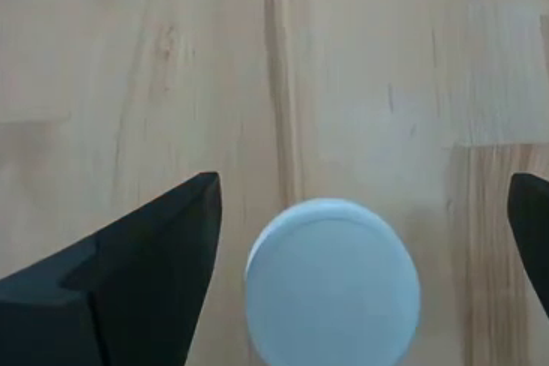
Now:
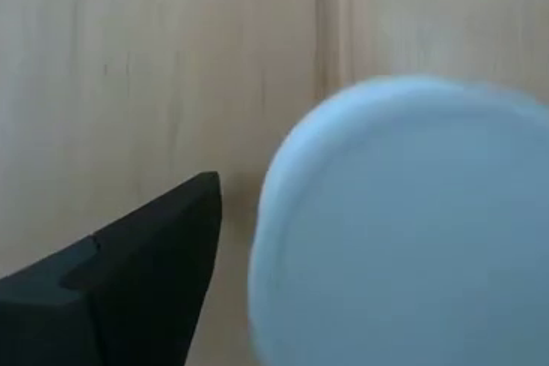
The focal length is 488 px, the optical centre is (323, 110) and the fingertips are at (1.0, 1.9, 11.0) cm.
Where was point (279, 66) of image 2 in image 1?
[255, 192]
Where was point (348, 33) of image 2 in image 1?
[300, 169]
